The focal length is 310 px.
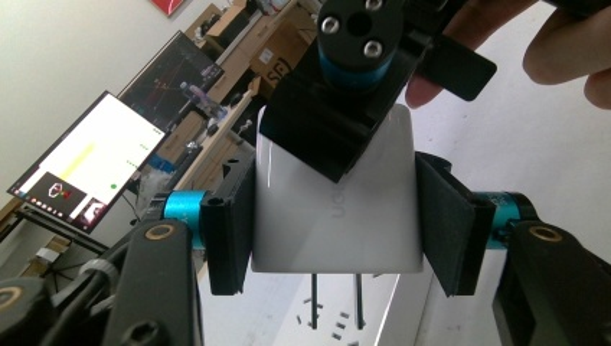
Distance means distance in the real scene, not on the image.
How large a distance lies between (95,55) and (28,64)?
0.410 meters

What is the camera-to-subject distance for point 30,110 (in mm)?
2155

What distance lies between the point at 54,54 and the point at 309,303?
2834mm

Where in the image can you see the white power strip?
[339, 325]

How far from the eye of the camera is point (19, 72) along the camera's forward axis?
2.125m

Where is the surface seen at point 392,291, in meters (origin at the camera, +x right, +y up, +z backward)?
(0.049, -0.067, -0.174)

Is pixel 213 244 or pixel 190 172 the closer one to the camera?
pixel 213 244

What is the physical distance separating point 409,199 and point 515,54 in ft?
0.866

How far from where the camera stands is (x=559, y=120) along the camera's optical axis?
197 mm

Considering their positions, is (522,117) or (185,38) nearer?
(522,117)

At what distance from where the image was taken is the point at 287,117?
92mm

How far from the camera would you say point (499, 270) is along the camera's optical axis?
16.8cm

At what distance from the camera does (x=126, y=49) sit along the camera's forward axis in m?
2.418

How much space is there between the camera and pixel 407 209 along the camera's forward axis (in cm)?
8.0

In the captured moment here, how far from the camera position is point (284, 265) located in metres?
0.078

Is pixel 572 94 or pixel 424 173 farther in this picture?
pixel 572 94

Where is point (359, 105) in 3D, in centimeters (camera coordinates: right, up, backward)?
(1.6, 1.9, -8.9)

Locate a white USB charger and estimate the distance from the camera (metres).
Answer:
(335, 209), 0.078 metres

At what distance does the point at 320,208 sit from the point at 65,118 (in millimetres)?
2806
